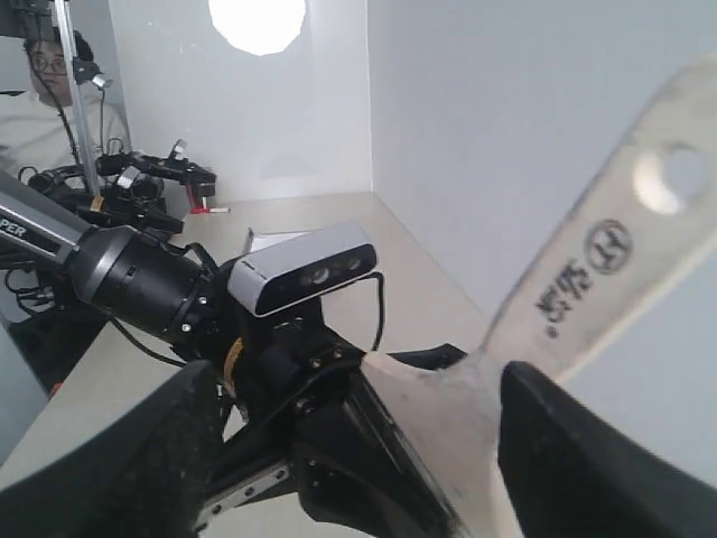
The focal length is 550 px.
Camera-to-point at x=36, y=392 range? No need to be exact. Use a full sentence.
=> From the lens, the point at x=36, y=392 is about 1.3 metres away.
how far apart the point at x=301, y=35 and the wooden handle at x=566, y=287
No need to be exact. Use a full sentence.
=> The vector from the point at x=301, y=35 to the wooden handle at x=566, y=287 has a length of 1.8 metres.
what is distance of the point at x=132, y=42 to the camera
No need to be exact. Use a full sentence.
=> The point at x=132, y=42 lies at roughly 1.7 metres from the camera.
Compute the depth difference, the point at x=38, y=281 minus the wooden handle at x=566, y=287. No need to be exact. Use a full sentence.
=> The distance from the camera to the point at x=38, y=281 exceeds that to the wooden handle at x=566, y=287 by 1.0 metres.
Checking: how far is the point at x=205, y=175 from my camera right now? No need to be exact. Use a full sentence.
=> The z-distance from the camera to the point at x=205, y=175 is 1.7 metres.
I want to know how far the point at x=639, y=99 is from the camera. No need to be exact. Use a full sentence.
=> From the lens, the point at x=639, y=99 is about 0.5 metres away.
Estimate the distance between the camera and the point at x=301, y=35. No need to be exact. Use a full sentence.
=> The distance between the lens and the point at x=301, y=35 is 1.8 metres.
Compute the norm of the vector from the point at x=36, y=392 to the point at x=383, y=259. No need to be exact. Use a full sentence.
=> The Euclidean distance from the point at x=36, y=392 to the point at x=383, y=259 measures 0.9 metres.
